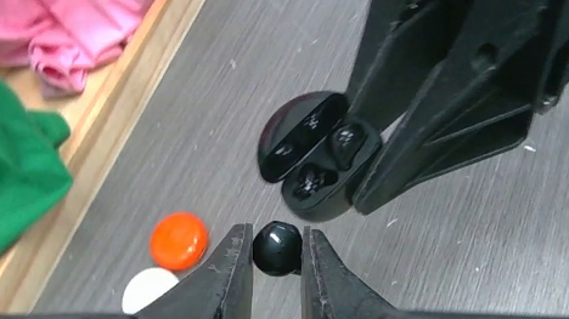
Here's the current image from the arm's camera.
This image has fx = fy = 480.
What's the actual width across the orange cap at (178, 240)? I need it in mm. Answer: 48 mm
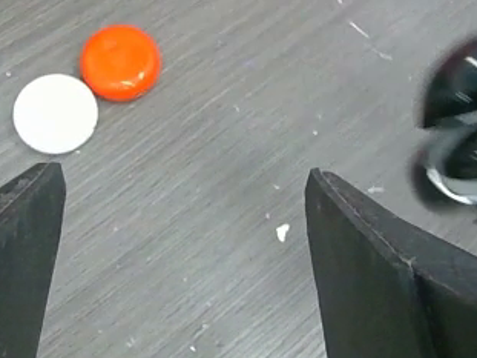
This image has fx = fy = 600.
What's the actual width across the lid at (55, 111)? I need it in mm. Answer: 49 mm
